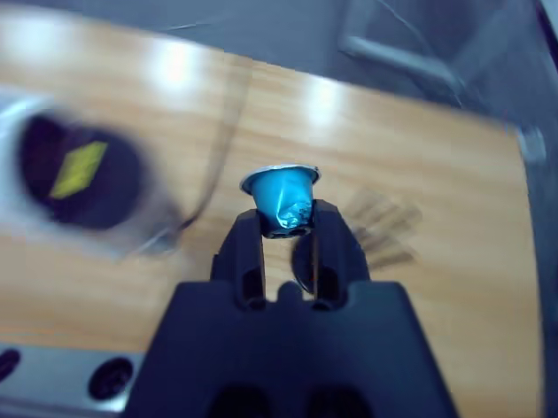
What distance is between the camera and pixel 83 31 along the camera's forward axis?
0.49m

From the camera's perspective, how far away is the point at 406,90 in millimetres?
1575

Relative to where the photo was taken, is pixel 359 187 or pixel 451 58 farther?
pixel 451 58

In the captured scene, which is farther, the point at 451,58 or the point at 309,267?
the point at 451,58

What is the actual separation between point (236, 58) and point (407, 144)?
0.36 metres

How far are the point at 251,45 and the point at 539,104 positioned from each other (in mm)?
1933

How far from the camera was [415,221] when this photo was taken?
0.45m

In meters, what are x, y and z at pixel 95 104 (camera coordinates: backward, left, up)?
(-0.442, 0.299, 0.169)

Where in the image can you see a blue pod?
(281,193)

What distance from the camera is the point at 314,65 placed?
154.2 centimetres

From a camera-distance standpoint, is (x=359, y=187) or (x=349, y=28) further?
(x=349, y=28)

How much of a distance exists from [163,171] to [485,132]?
62.5cm

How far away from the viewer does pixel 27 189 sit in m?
0.21

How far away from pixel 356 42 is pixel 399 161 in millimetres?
1435

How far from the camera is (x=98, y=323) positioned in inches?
13.02

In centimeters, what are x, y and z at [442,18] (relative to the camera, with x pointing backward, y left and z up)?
(-185.2, -115.7, 135.4)

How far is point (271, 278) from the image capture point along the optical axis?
38.0 cm

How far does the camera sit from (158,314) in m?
0.34
